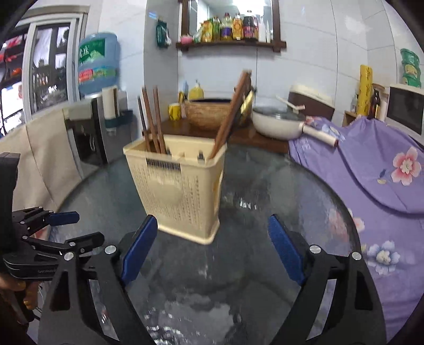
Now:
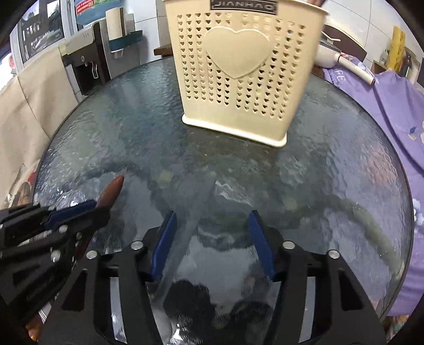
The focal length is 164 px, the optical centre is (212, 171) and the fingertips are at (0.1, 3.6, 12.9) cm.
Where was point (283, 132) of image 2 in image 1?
[207, 234]
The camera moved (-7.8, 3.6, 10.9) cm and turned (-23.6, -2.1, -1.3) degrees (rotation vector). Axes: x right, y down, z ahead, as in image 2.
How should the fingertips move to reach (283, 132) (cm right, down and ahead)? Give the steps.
Match in image 1: (207, 234)
Lens distortion: too large to triangulate
Depth ≈ 16.4 cm
Right of the camera ≈ 7.9 cm
Down from the camera ≈ -4.3 cm
Offset = (right, down, depth) - fingertips = (7.9, -4.3, 16.4) - (0.1, 3.6, 12.9) = (7.8, -7.9, 3.5) cm
Between the fingers? no
